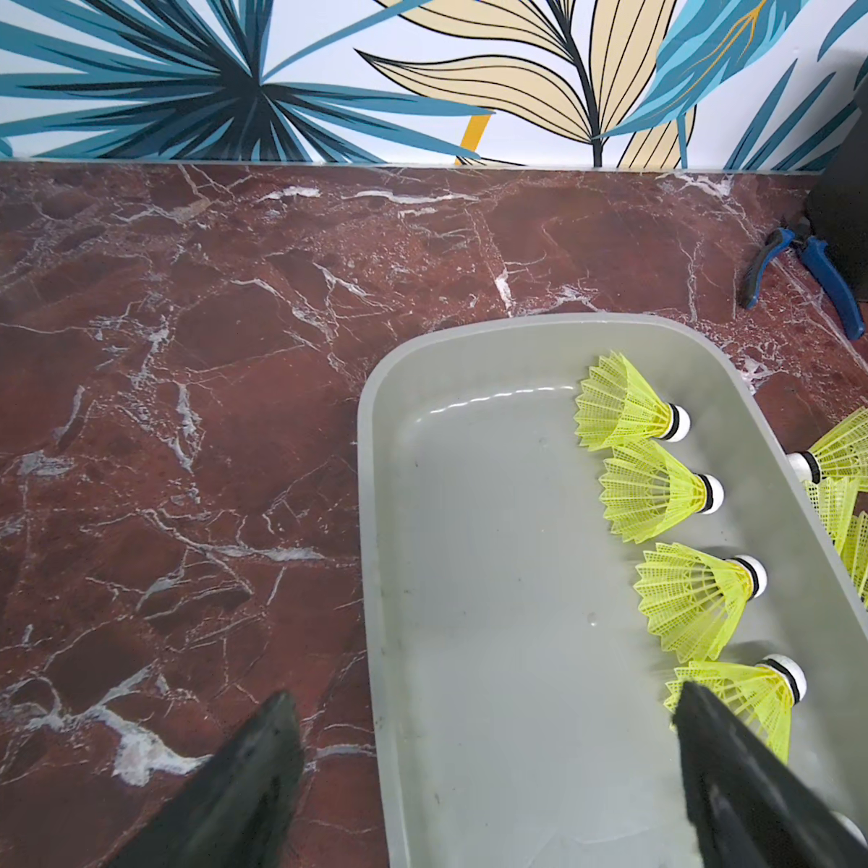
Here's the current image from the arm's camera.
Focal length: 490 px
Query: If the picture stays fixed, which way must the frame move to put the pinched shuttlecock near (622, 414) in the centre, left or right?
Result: right
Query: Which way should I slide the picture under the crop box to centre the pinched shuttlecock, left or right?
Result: left
